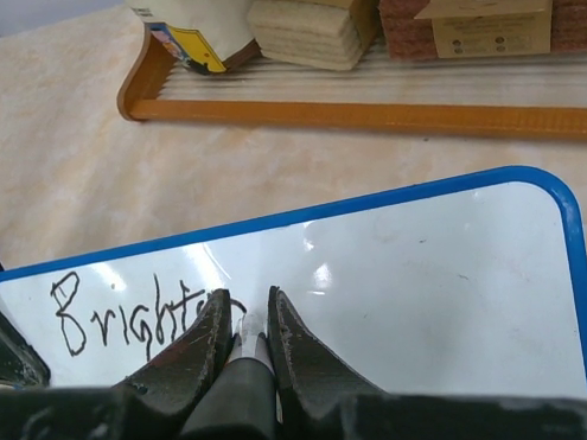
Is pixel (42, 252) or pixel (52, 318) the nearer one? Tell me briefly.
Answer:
Pixel (52, 318), it seems.
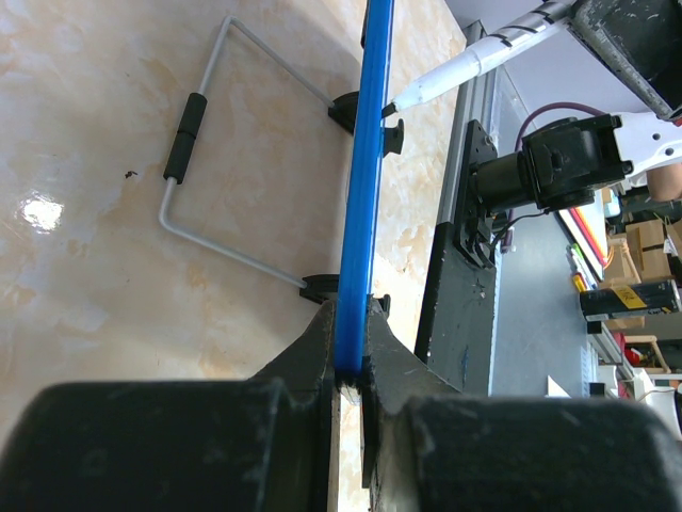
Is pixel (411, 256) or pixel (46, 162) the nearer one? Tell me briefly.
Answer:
Pixel (46, 162), it seems.
